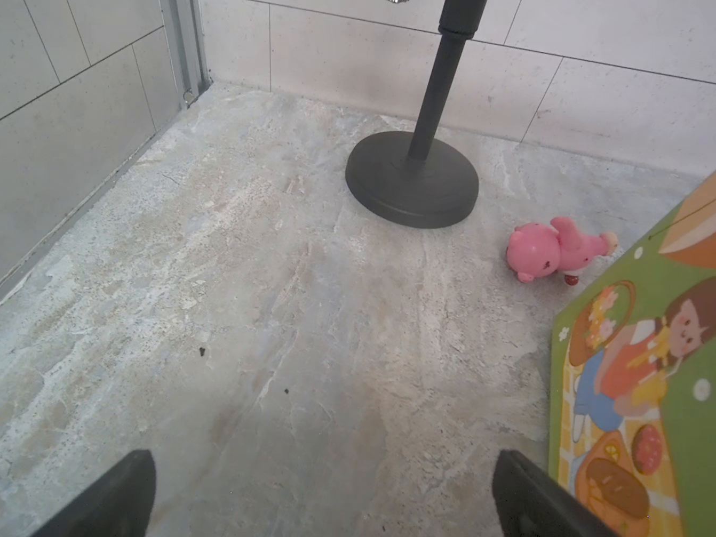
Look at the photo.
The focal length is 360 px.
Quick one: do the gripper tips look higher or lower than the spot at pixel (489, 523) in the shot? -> Higher.
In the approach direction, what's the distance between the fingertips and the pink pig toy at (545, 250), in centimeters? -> 14.5 centimeters.
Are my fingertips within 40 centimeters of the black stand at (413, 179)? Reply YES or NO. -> YES.
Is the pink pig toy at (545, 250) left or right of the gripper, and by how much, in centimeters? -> Right 14.1 centimeters.
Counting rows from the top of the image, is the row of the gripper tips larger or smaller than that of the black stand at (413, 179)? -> Larger.
